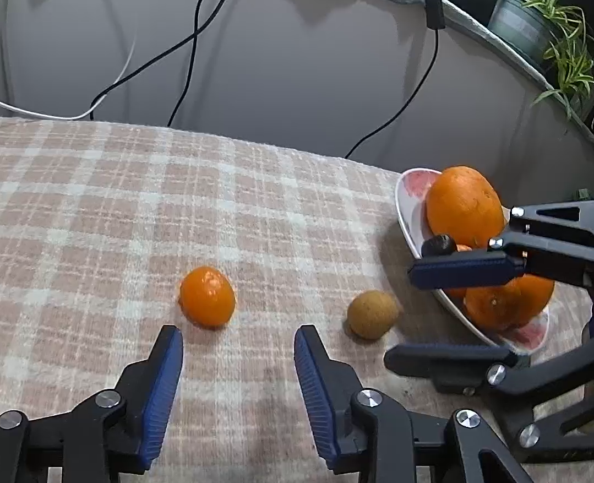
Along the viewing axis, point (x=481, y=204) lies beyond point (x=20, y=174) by 6.6 cm.
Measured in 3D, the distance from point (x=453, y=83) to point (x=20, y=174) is 52.1 cm.
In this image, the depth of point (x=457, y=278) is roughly 15.4 cm.
